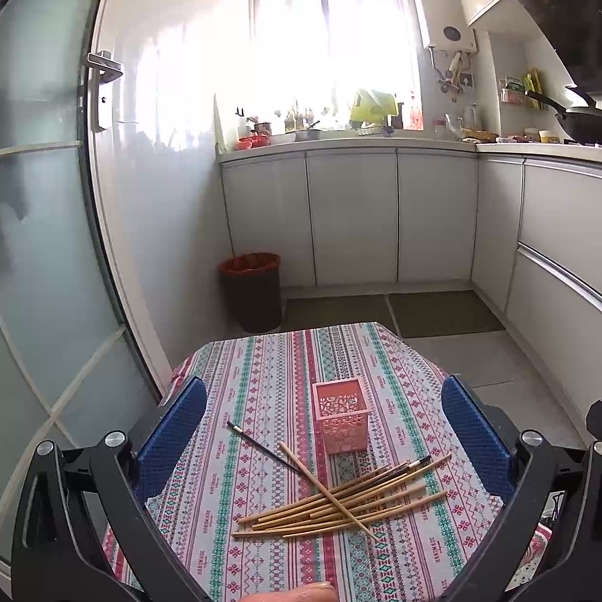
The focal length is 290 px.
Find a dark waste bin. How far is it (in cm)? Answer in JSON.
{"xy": [250, 286], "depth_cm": 113.5}
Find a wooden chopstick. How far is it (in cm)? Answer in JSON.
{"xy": [324, 490], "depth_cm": 34.7}
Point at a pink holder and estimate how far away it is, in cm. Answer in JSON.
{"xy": [334, 394], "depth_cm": 43.6}
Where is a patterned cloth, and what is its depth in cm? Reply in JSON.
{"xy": [258, 380], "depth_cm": 59.2}
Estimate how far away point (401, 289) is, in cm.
142.5
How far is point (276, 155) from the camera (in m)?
1.144
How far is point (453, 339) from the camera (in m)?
1.078
